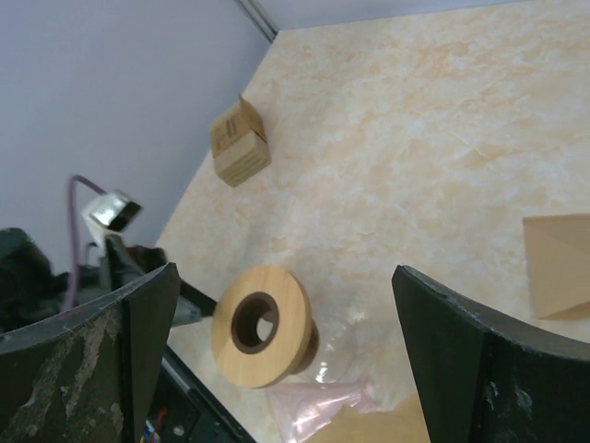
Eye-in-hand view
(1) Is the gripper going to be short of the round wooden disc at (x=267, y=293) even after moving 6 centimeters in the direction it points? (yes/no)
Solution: Yes.
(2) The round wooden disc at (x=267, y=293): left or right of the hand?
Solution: left
